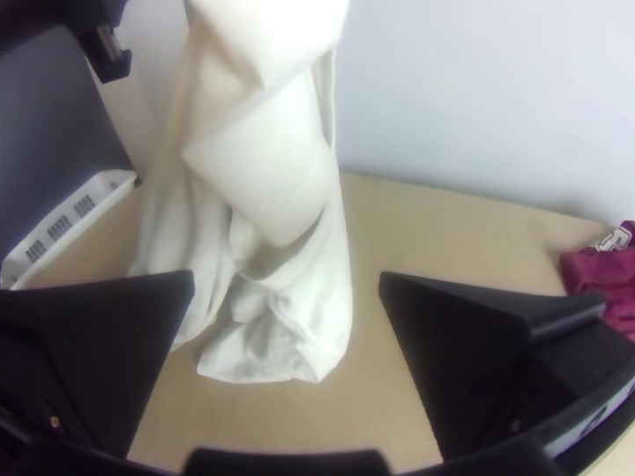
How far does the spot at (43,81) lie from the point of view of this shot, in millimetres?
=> The camera is 881 mm from the spot at (43,81).
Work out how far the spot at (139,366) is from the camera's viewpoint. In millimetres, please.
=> The depth is 67 mm.
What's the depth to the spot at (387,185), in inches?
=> That's 21.0 in.
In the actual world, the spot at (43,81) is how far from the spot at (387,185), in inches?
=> 65.3 in or so.
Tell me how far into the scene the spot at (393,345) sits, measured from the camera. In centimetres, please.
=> 32.1 cm or so.
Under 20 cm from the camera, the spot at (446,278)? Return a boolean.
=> false
